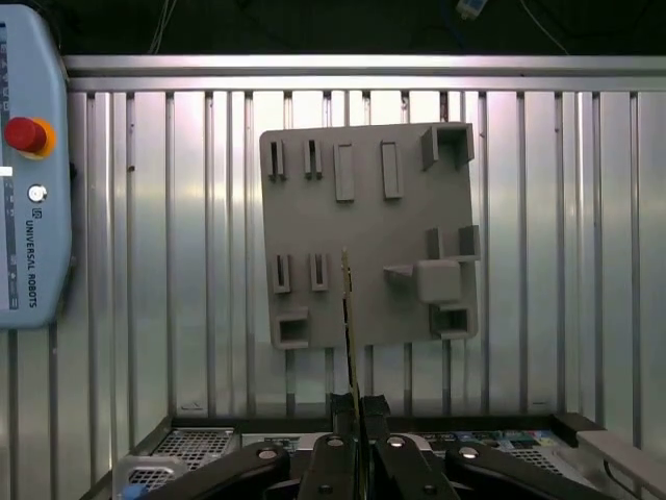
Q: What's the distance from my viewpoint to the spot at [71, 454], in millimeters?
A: 411 mm
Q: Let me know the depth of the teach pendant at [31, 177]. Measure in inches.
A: 14.6 in
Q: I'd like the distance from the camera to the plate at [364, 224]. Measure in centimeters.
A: 40.8 cm
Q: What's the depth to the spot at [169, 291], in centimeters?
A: 41.4 cm
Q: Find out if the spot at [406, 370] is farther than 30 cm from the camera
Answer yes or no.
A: yes
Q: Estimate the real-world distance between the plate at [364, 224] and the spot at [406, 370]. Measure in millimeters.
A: 154 mm
